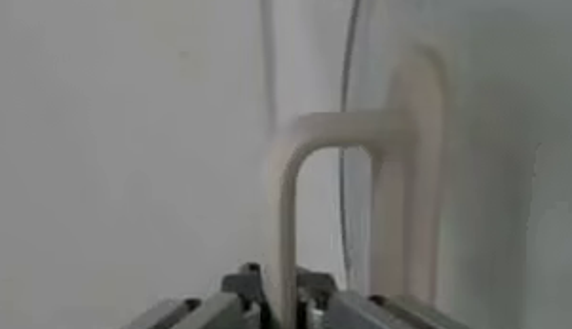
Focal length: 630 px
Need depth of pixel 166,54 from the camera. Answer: Around 48.7 cm.
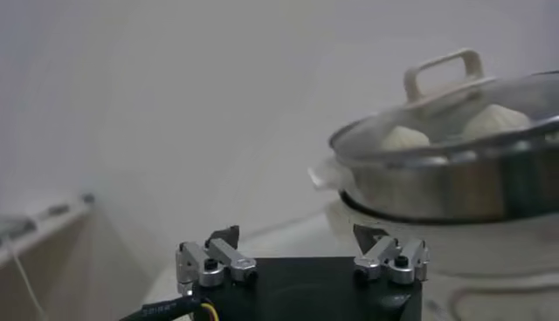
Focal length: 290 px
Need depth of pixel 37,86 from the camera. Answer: Around 60.3 cm.
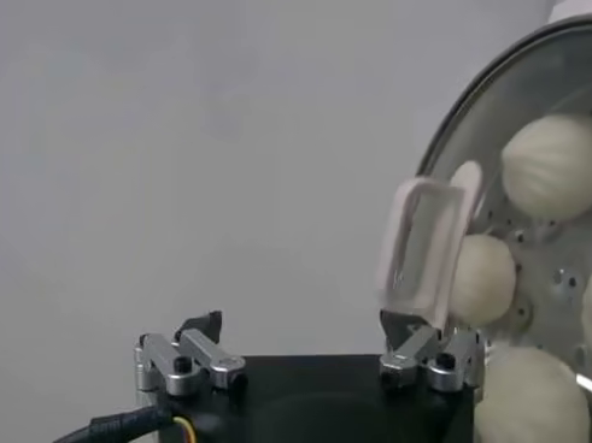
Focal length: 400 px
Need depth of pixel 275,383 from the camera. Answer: Around 15.5 cm.
